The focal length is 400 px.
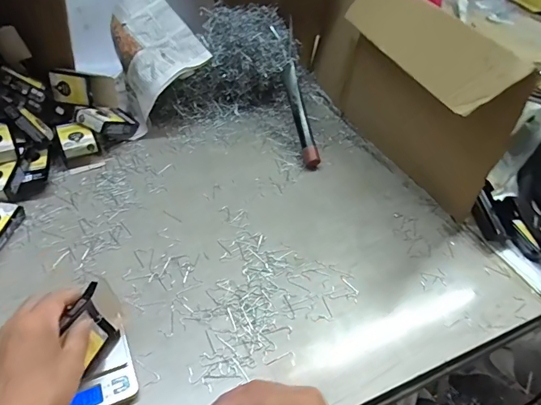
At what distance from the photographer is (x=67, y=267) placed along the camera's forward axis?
485mm

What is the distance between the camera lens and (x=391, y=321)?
492 millimetres

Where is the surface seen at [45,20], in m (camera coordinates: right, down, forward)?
(-0.340, -0.276, 0.603)

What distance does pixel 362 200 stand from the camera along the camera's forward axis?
645 millimetres

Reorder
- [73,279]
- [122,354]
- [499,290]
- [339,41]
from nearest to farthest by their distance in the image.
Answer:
1. [122,354]
2. [73,279]
3. [499,290]
4. [339,41]

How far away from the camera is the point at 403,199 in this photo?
25.87 inches

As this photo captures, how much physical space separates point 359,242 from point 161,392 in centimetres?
32.6

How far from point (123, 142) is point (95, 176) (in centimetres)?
9.5

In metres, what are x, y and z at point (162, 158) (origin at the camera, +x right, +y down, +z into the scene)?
(-0.180, -0.073, 0.665)

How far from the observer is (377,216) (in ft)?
2.043

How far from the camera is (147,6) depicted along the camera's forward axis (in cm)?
69.1

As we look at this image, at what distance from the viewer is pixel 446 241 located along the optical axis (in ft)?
1.980

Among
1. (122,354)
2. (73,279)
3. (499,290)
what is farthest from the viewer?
(499,290)

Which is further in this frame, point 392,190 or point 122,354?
point 392,190

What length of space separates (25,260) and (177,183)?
229mm

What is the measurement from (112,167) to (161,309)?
28.0cm

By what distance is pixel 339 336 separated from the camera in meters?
0.462

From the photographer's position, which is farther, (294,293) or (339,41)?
(339,41)

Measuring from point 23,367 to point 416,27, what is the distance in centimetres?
58.4

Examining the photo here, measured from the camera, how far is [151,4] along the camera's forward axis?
2.271ft

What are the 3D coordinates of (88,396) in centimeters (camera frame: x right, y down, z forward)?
(-16.7, 17.8, 36.5)

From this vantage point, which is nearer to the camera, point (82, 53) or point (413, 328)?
point (413, 328)

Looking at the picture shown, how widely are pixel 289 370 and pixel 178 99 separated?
0.529m
